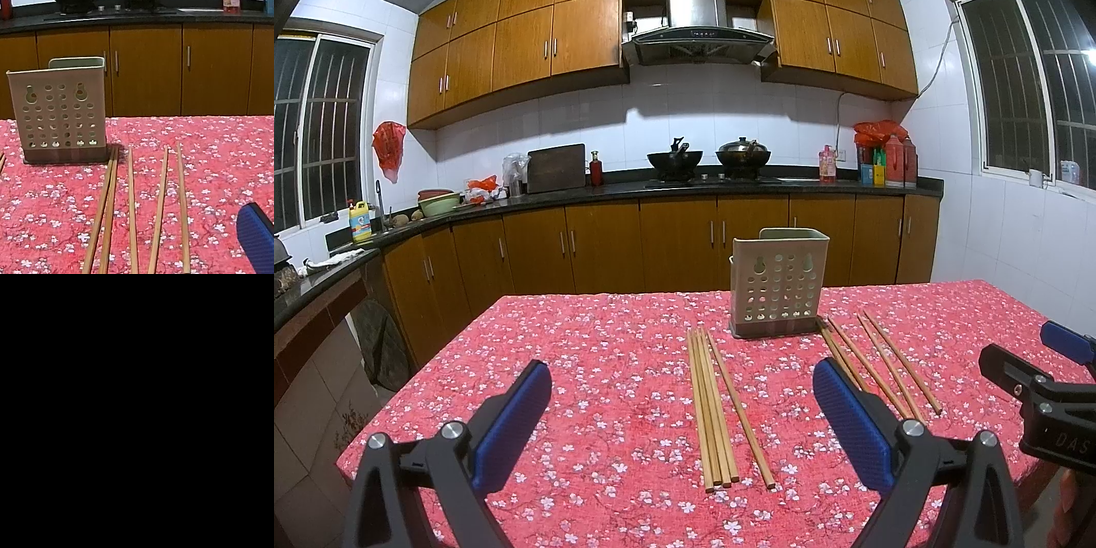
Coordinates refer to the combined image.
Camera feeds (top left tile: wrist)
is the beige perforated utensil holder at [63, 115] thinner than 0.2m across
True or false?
True.

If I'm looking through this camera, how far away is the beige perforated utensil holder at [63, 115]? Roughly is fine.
About 42cm.

